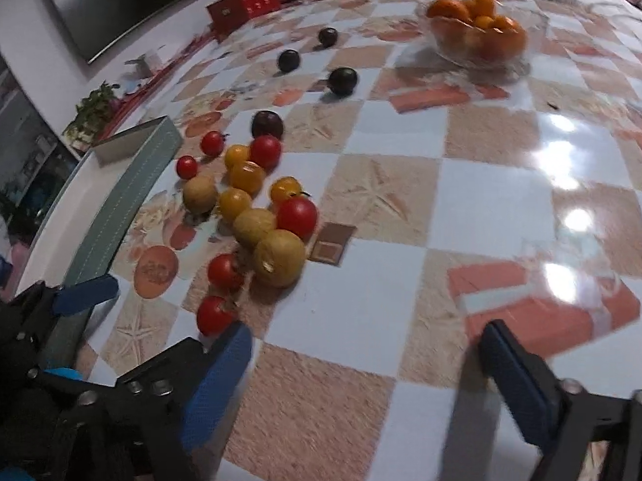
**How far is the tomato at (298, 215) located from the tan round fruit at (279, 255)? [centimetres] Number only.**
2.6

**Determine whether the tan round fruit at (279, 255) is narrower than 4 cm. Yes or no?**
yes

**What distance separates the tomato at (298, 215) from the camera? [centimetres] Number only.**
14.9

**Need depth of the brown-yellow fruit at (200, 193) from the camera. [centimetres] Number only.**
17.7

